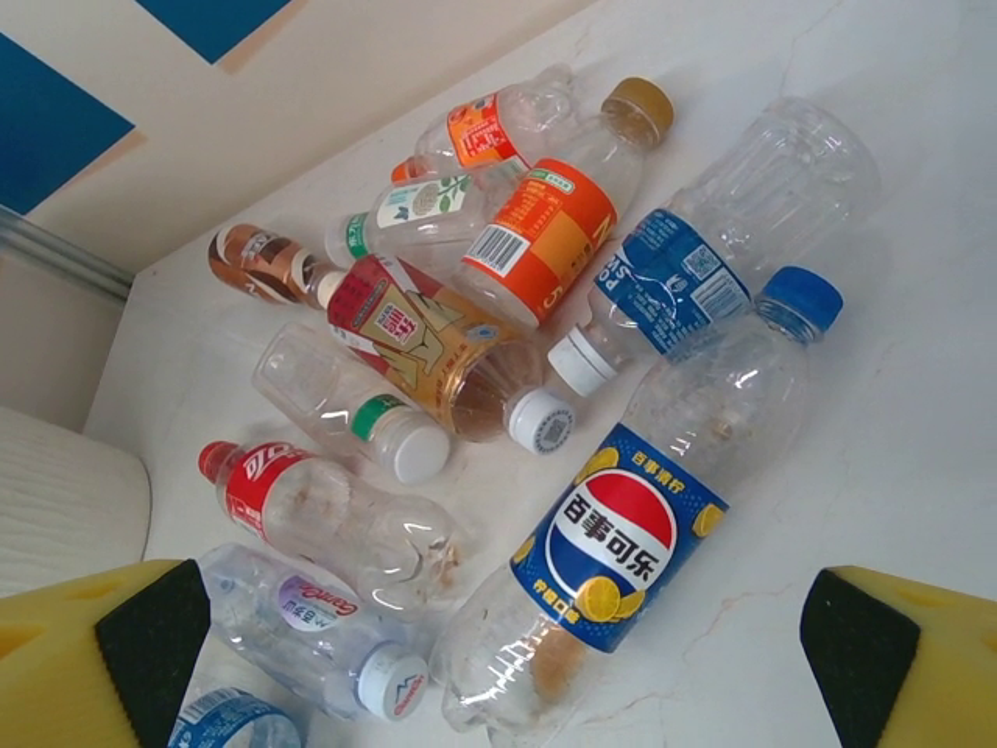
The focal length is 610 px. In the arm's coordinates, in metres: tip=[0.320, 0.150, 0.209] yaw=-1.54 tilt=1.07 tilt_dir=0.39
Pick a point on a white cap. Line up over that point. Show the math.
White cap: pixel (393, 681)
Where the gripper would land: (776, 661)
Offset right in the image ≈ -0.167 m
Offset up in the image ≈ -0.006 m
Image right, in the arm's axes = (cos(yaw), sin(yaw)) = (cos(-1.54), sin(-1.54)) = (0.031, -1.000)
Image up, in the arm's axes = (-sin(yaw), cos(yaw)) = (1.000, 0.031)
Move = offset right × image right + offset up × image up = -0.167 × (0.031, -1.000) + (-0.006) × (1.000, 0.031) = (-0.011, 0.167) m
Goal = tip + move = (0.320, 0.150) + (-0.011, 0.167) = (0.309, 0.317) m
Length of the move = √((-0.011)² + 0.167²) = 0.167 m
Lined up to begin with (within 0.02 m)? 0.167 ≥ 0.02, so no
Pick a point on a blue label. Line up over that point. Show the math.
Blue label: pixel (634, 515)
Where the gripper would land: (776, 661)
Offset right in the image ≈ -0.030 m
Offset up in the image ≈ 0.050 m
Image right, in the arm's axes = (cos(yaw), sin(yaw)) = (cos(-1.54), sin(-1.54)) = (0.031, -1.000)
Image up, in the arm's axes = (-sin(yaw), cos(yaw)) = (1.000, 0.031)
Move = offset right × image right + offset up × image up = -0.030 × (0.031, -1.000) + 0.050 × (1.000, 0.031) = (0.049, 0.032) m
Goal = tip + move = (0.320, 0.150) + (0.049, 0.032) = (0.369, 0.182) m
Length of the move = √(0.049² + 0.032²) = 0.059 m
Lined up to begin with (within 0.02 m)? 0.059 ≥ 0.02, so no
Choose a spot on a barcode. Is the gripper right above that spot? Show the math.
Barcode: pixel (500, 248)
Where the gripper would land: (776, 661)
Offset right in the image ≈ -0.085 m
Offset up in the image ≈ 0.199 m
Image right, in the arm's axes = (cos(yaw), sin(yaw)) = (cos(-1.54), sin(-1.54)) = (0.031, -1.000)
Image up, in the arm's axes = (-sin(yaw), cos(yaw)) = (1.000, 0.031)
Move = offset right × image right + offset up × image up = -0.085 × (0.031, -1.000) + 0.199 × (1.000, 0.031) = (0.196, 0.091) m
Goal = tip + move = (0.320, 0.150) + (0.196, 0.091) = (0.516, 0.241) m
Length of the move = √(0.196² + 0.091²) = 0.216 m
Lined up (within 0.02 m)? 0.216 ≥ 0.02, so no
